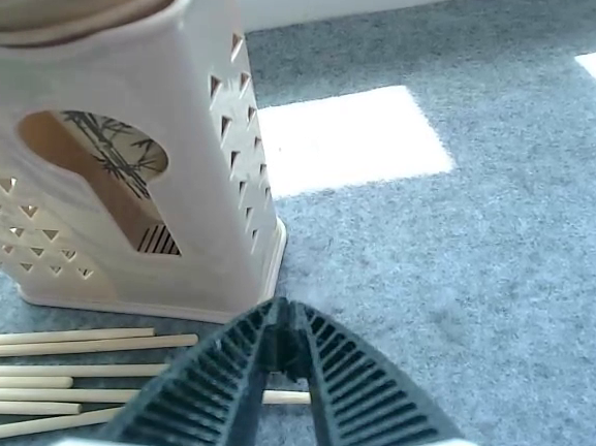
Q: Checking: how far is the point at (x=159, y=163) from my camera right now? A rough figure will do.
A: 6in
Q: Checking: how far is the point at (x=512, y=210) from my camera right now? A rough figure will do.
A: 11in
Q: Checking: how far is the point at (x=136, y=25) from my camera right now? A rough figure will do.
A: 5in
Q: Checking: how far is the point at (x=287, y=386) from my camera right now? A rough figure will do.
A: 9in
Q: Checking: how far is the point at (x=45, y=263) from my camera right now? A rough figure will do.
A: 9in
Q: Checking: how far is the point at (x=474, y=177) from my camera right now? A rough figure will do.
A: 11in
